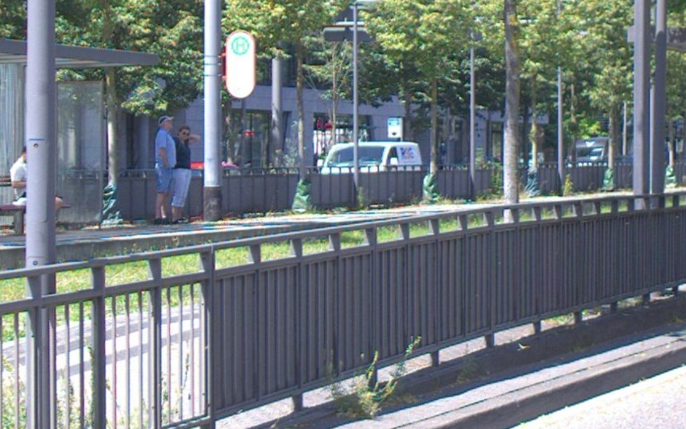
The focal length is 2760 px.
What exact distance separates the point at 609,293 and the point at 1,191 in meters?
18.7

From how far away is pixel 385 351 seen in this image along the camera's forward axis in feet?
51.3

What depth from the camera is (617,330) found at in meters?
20.7

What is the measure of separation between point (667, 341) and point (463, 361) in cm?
575

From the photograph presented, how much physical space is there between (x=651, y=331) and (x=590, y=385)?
3.33m

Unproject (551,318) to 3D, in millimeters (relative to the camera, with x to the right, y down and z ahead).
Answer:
(1418, 705, 18907)

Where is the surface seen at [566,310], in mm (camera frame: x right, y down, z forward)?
(1586, 675, 19761)

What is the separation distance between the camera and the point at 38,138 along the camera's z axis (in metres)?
37.7

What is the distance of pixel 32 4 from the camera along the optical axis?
6466cm

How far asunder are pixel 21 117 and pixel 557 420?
2412 cm

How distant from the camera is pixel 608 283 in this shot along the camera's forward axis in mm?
20918

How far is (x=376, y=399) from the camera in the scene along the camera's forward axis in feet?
49.8

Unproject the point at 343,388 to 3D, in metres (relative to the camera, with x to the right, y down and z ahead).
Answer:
(0.00, 0.94, 14.98)

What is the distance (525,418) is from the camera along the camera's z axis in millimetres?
15992

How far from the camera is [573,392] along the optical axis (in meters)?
17.8

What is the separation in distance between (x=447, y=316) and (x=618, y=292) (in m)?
4.43

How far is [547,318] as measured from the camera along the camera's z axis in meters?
19.3
